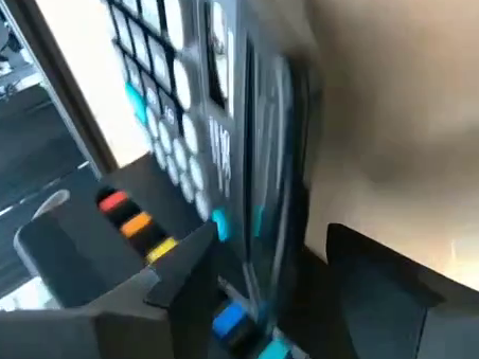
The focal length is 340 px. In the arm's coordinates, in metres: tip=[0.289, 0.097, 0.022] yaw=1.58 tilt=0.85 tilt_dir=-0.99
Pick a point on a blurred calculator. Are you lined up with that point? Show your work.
Blurred calculator: at (242, 166)
Spot straight below the gripper: (275, 238)
Offset right in the image: about -0.014 m
Offset up in the image: about 0.023 m
Image right, in the arm's axes = (cos(yaw), sin(yaw)) = (cos(1.58), sin(1.58)) = (-0.009, 1.000)
Image up, in the arm's axes = (-sin(yaw), cos(yaw)) = (-1.000, -0.009)
Move = offset right * image right + offset up * image up = -0.014 * (-0.009, 1.000) + 0.023 * (-1.000, -0.009) = (-0.023, -0.014) m
New position = tip + move = (0.289, 0.097) + (-0.023, -0.014) = (0.266, 0.083) m
Length of the move = sqrt((-0.023)^2 + (-0.014)^2) = 0.027 m
Lined up (within 0.02 m)? 0.027 >= 0.02, so no
